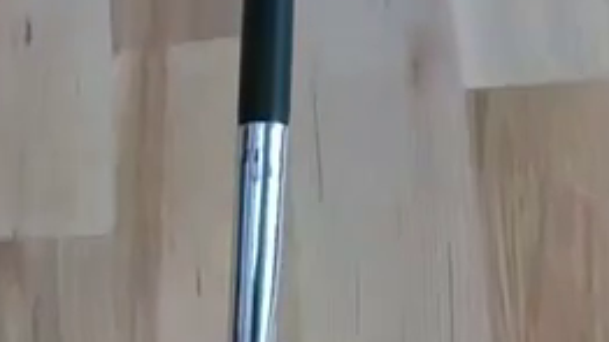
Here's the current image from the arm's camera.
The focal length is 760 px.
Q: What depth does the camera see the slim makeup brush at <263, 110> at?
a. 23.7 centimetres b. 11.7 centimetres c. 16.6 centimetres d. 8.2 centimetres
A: b
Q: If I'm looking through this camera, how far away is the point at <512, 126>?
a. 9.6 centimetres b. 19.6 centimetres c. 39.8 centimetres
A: b
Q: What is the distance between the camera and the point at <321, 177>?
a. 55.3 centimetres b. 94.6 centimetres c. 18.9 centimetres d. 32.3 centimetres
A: c
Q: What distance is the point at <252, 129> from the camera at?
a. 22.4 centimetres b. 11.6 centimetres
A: b
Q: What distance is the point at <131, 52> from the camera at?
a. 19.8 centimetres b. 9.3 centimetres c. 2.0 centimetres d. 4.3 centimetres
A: a
